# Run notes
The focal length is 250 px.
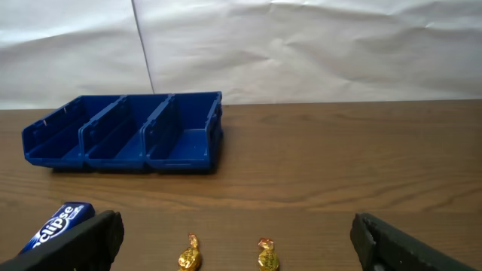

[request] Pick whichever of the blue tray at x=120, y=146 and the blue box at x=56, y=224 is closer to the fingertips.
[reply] If you compare the blue tray at x=120, y=146 and the blue box at x=56, y=224, the one nearest the gripper jaws is the blue box.
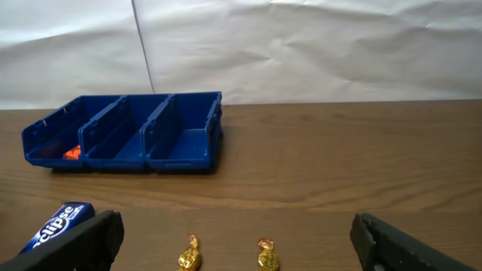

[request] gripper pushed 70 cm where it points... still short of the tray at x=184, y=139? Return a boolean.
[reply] false
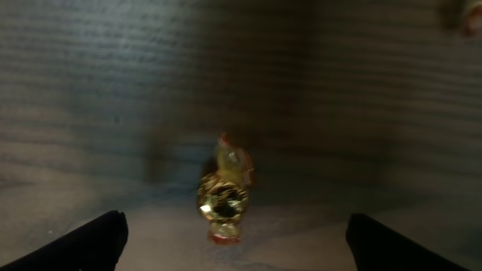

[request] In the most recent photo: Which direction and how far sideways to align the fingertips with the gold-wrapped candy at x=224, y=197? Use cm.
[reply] Measured sideways from the fingers, the position of the gold-wrapped candy at x=224, y=197 is 0.6 cm left.
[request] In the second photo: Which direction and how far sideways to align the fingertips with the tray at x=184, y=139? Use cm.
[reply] The side-to-side move that centers the gripper on the tray at x=184, y=139 is 11.3 cm left.
